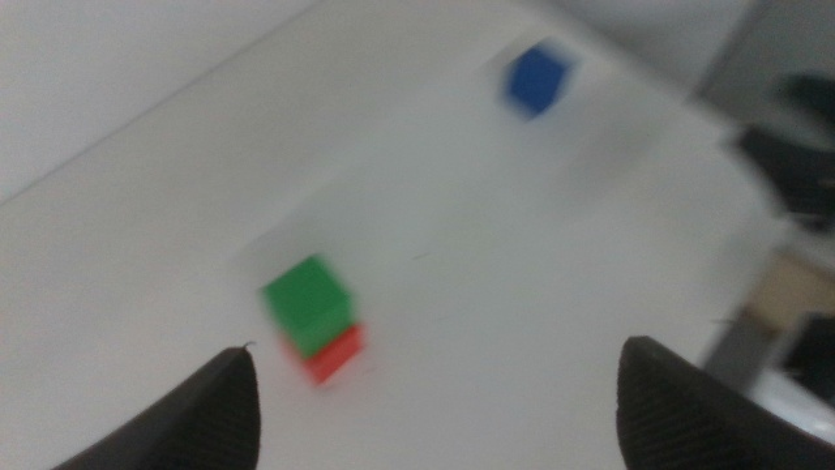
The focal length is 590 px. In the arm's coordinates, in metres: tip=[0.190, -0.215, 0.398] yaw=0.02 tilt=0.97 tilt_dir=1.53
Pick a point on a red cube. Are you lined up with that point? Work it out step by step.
Red cube: at (337, 353)
Where the gripper would land if lowered straight down: below the image
Offset right in the image ≈ -0.050 m
Offset up in the image ≈ 0.147 m
Image right, in the arm's axes = (cos(yaw), sin(yaw)) = (cos(0.02), sin(0.02)) = (1.000, 0.020)
Image up, in the arm's axes = (-sin(yaw), cos(yaw)) = (-0.020, 1.000)
Move = offset right × image right + offset up × image up = -0.050 × (1.000, 0.020) + 0.147 × (-0.020, 1.000) = (-0.053, 0.146) m
Goal = tip + move = (0.190, -0.215) + (-0.053, 0.146) = (0.137, -0.069) m
Distance to move = √((-0.053)² + 0.146²) = 0.155 m
Lined up (within 0.02 m)? 0.155 ≥ 0.02, so no
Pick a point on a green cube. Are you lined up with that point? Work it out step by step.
Green cube: at (309, 303)
Where the gripper would land if lowered straight down: below the image
Offset right in the image ≈ -0.066 m
Offset up in the image ≈ 0.157 m
Image right, in the arm's axes = (cos(yaw), sin(yaw)) = (cos(0.02), sin(0.02)) = (1.000, 0.020)
Image up, in the arm's axes = (-sin(yaw), cos(yaw)) = (-0.020, 1.000)
Move = offset right × image right + offset up × image up = -0.066 × (1.000, 0.020) + 0.157 × (-0.020, 1.000) = (-0.069, 0.156) m
Goal = tip + move = (0.190, -0.215) + (-0.069, 0.156) = (0.121, -0.059) m
Distance to move = √((-0.069)² + 0.156²) = 0.171 m
Lined up (within 0.02 m)? 0.171 ≥ 0.02, so no
